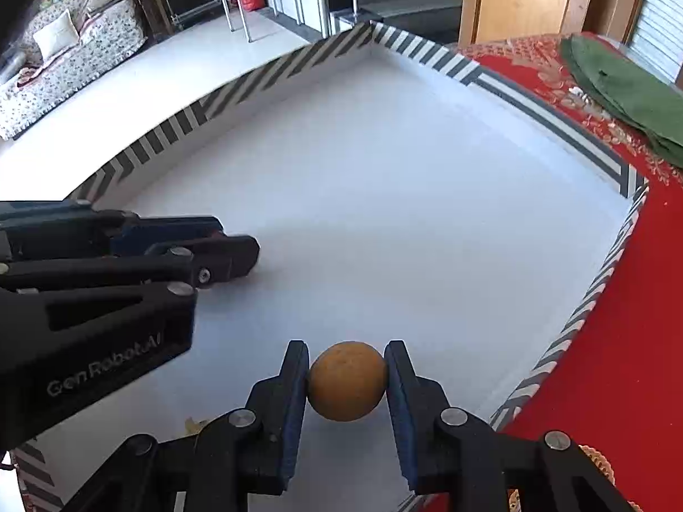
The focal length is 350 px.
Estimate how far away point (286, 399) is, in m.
0.087
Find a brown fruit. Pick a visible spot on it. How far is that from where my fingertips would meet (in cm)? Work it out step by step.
Where the fingertips would meet: at (342, 360), depth ~ 12.9 cm
Brown fruit: at (347, 379), depth ~ 10.0 cm
Ahead = object depth - fingertip depth = 10.0 - 12.9 = -2.9 cm
Right of the fingertips ~ 0.2 cm
Down from the fingertips ~ -0.2 cm
Total distance = sqrt(ahead**2 + right**2 + down**2) = sqrt((-2.9)**2 + 0.2**2 + (-0.2)**2) = 2.9 cm
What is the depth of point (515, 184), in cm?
17.1
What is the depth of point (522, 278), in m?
0.145
